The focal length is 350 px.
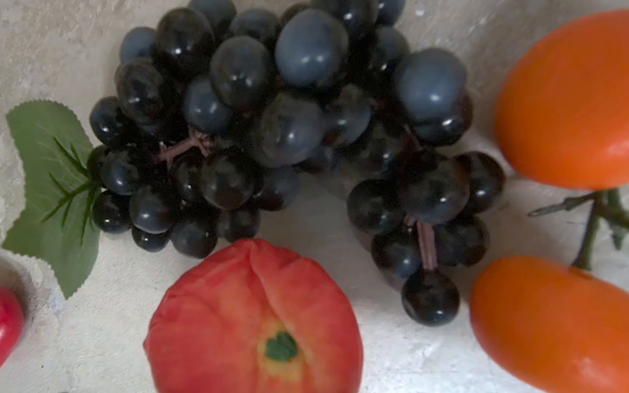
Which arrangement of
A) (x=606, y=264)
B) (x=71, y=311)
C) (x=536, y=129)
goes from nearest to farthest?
(x=536, y=129) → (x=606, y=264) → (x=71, y=311)

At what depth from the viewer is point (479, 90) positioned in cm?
13.7

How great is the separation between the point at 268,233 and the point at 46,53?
0.150 meters

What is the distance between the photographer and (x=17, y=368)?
0.177m

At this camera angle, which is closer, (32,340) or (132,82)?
(132,82)

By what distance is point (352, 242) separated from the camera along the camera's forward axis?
0.145 meters

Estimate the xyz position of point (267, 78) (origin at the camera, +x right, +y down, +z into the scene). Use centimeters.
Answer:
(-1.3, -2.8, 9.0)

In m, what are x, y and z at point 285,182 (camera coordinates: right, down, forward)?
(-0.011, -0.004, 0.117)

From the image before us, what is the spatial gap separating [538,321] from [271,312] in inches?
2.68

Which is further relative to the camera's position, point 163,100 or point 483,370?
point 483,370

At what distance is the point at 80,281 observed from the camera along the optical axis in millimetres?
132

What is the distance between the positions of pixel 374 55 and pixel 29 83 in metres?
0.183

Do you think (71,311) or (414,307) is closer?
(414,307)

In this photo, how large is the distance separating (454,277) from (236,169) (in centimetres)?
8.9

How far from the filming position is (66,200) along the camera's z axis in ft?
0.394

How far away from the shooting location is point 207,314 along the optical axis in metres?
0.089

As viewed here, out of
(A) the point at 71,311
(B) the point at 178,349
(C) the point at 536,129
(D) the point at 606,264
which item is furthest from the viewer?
(A) the point at 71,311

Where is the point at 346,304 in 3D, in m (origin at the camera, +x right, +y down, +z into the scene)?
(0.009, 0.031, 0.108)

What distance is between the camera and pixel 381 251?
0.425 feet

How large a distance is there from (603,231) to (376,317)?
0.076 m

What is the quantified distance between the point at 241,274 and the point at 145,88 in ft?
0.191

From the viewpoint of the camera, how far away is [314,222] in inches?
5.79

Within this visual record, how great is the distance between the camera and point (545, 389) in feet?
0.344
